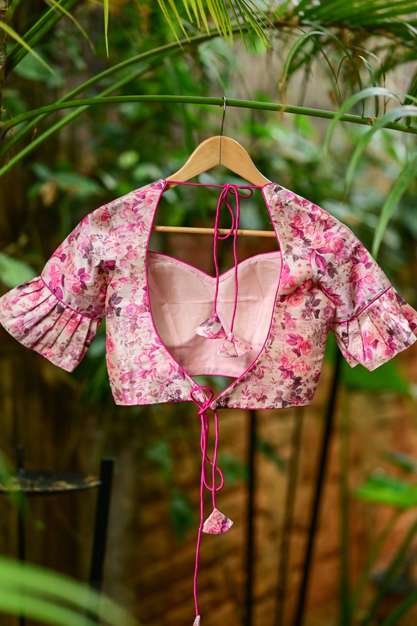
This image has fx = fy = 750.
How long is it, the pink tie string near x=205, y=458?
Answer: It's 0.41 m long.
